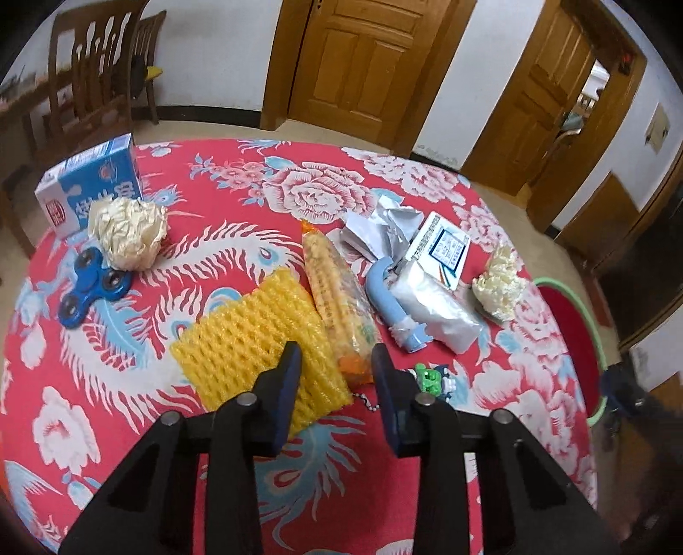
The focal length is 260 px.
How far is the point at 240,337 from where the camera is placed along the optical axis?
13.7cm

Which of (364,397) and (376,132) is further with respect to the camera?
(376,132)

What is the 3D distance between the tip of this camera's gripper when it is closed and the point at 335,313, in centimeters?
2.0

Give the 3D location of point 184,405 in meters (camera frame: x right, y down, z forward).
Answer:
(-0.087, 0.070, 0.117)

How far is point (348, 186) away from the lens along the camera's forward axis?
0.272 meters

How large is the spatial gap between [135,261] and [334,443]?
0.550 ft

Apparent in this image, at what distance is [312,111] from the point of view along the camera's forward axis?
5.138 feet

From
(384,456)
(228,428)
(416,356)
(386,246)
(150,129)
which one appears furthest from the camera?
(150,129)

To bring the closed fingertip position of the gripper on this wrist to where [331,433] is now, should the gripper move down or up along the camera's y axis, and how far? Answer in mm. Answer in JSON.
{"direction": "down", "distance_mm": 50}

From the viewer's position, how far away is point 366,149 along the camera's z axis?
1574 millimetres

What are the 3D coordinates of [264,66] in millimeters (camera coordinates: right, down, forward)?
(-440, -1283, 1125)

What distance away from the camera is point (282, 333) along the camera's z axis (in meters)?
0.138

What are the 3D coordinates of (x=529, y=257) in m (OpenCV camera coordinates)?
(1.251, -0.161, 1.387)

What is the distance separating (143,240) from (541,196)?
8.362ft

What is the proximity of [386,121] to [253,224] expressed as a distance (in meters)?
1.728

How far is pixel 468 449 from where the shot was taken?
0.064 metres

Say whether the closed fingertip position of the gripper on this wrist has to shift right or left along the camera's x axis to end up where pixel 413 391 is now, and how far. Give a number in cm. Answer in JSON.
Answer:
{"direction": "right", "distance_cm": 2.7}

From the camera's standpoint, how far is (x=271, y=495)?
0.334ft

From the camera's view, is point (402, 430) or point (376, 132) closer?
point (402, 430)

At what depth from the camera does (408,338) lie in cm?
16.0

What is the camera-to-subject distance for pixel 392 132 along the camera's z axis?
1573 mm

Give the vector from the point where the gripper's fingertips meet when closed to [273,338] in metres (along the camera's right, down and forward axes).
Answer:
(-0.035, -0.004, 0.007)

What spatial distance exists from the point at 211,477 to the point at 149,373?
0.369 ft

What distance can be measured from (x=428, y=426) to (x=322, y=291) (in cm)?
9.6

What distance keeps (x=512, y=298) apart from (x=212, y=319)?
227 millimetres

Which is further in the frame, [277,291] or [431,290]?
[431,290]

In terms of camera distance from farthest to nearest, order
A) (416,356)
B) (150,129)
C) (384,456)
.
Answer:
(150,129) > (416,356) > (384,456)
